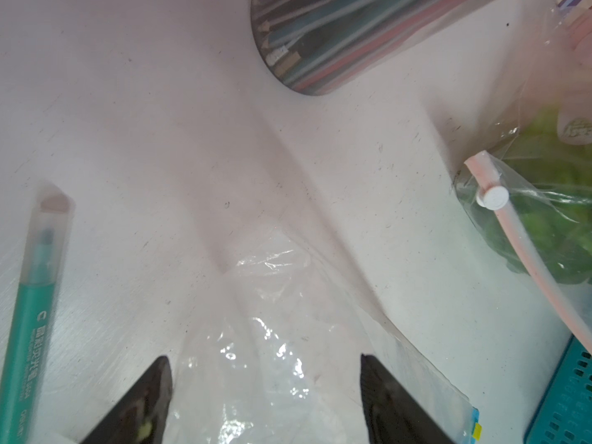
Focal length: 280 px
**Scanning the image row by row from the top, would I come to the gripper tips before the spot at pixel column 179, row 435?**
yes

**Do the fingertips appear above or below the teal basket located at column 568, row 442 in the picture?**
above

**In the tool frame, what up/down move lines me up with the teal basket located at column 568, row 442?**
down: 24.3cm

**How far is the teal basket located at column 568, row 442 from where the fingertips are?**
41.3cm

